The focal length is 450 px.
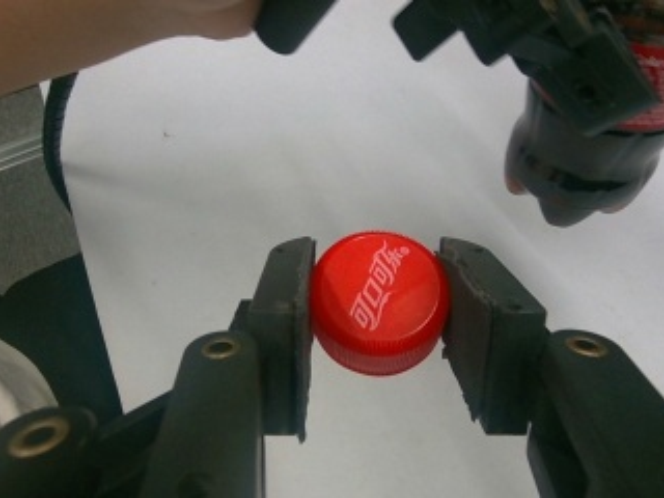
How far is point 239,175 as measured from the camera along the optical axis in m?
0.331

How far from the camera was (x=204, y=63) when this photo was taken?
1.314 feet

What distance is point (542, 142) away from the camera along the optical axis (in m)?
0.187

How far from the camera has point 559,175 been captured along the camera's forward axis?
0.627 ft

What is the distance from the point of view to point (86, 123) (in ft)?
1.227

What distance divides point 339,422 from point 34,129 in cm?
147.6

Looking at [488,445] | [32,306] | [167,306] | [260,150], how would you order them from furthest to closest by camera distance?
[32,306], [260,150], [167,306], [488,445]

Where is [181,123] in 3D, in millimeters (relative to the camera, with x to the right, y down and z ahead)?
(-121, -101, 364)

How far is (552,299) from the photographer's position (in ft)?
0.858

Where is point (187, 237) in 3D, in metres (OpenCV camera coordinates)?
(-0.097, -0.008, 0.306)

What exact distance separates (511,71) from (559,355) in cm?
35.6

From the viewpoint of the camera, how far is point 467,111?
1.131 ft

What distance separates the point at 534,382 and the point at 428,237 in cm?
22.0

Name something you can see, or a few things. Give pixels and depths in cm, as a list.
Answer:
- red cap (378,301): 8.4 cm

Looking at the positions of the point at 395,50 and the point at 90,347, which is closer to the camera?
the point at 90,347

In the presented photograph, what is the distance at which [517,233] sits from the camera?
286mm

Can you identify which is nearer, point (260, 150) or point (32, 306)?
point (260, 150)

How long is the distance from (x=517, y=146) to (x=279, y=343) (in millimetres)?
173
